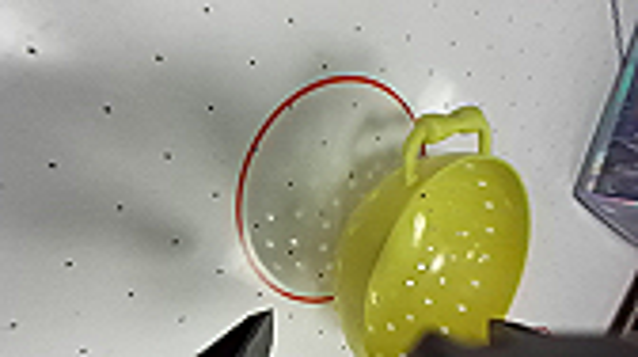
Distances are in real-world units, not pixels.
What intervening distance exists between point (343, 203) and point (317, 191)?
1.9cm

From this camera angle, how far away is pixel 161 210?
13.8cm

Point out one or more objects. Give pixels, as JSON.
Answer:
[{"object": "thin red ring", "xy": [317, 184]}]

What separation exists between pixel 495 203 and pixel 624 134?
0.224m

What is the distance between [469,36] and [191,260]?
0.666 feet

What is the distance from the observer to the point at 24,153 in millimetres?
112

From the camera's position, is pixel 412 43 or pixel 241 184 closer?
pixel 241 184

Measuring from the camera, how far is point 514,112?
25.9 centimetres

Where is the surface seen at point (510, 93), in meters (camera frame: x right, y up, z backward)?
(0.140, 0.062, -0.251)

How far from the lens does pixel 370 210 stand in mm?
147

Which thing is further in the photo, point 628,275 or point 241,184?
point 628,275

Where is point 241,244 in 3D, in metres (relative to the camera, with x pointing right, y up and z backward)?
(-0.036, -0.031, -0.160)

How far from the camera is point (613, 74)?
33.1cm

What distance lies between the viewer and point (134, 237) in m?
0.135

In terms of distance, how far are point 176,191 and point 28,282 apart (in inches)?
2.23

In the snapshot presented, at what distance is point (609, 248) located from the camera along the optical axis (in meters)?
0.437

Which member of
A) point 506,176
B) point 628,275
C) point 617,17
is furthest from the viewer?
point 628,275

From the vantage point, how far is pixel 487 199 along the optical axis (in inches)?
7.68
